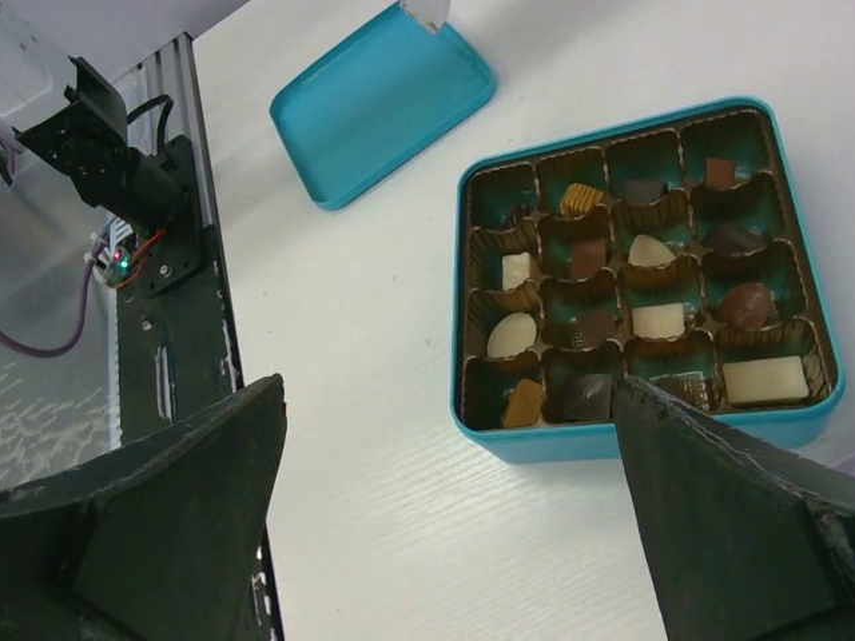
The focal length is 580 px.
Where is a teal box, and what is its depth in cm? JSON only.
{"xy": [663, 147], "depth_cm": 33.9}
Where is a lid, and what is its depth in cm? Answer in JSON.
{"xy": [404, 80], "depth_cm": 52.3}
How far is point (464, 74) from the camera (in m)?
0.494
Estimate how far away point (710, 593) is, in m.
0.094
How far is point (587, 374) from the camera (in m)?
0.322
